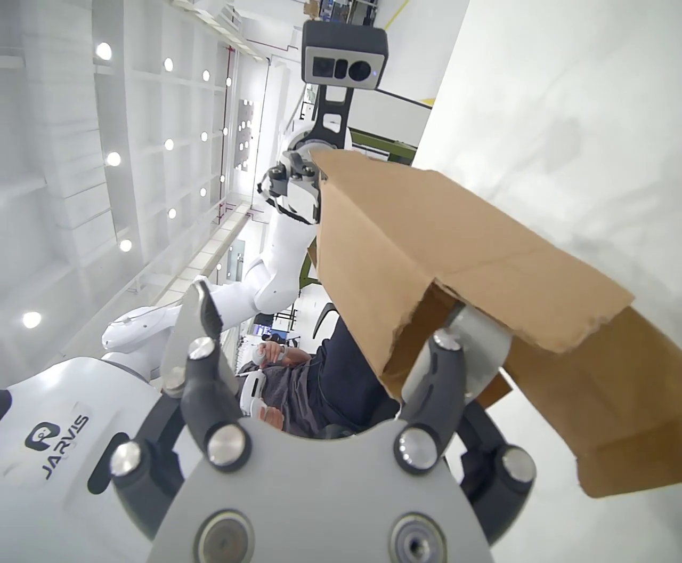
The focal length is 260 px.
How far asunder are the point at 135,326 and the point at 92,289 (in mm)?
5332

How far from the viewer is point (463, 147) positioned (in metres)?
0.37

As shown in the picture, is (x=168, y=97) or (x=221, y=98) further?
(x=221, y=98)

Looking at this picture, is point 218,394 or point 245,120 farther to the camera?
point 245,120

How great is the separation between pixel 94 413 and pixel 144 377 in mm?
156

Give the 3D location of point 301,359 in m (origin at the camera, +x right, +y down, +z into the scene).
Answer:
(-0.125, 0.384, 1.078)

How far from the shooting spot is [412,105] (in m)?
1.37

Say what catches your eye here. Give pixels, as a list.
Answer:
- carton (452, 240)

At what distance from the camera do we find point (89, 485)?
0.831ft

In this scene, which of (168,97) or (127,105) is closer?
(127,105)

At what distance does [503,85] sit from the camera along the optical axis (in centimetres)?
30.2

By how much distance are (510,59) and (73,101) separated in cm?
551.4

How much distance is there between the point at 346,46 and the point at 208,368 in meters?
0.23

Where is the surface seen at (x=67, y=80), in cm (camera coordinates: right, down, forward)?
(-373.0, -268.5, 321.4)

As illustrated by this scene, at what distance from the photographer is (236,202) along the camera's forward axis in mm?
7225

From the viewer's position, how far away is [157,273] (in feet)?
18.60

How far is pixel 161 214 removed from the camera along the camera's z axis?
5493 millimetres

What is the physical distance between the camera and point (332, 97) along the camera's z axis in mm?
255
